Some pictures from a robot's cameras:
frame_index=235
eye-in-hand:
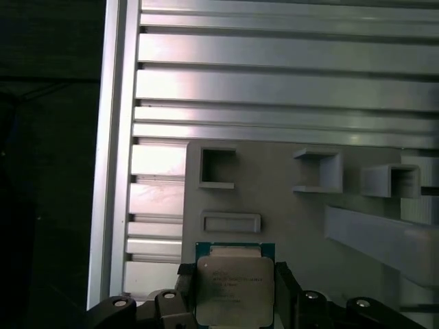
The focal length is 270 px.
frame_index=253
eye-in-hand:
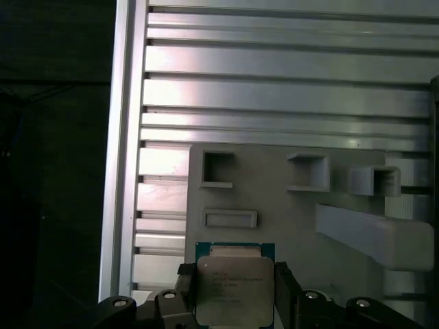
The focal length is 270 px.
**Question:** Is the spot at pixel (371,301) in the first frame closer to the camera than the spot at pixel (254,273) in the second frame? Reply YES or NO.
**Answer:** YES.

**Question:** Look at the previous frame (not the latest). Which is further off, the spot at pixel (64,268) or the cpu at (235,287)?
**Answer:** The spot at pixel (64,268).

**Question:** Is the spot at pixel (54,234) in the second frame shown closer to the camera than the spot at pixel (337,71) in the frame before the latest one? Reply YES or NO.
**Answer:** NO.

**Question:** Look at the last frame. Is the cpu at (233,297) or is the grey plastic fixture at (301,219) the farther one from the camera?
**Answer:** The grey plastic fixture.

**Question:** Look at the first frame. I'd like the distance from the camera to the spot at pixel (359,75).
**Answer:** 11.3 in.

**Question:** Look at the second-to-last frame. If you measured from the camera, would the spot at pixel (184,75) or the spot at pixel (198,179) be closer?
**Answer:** The spot at pixel (198,179).

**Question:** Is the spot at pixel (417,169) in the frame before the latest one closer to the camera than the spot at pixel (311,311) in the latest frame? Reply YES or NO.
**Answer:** NO.

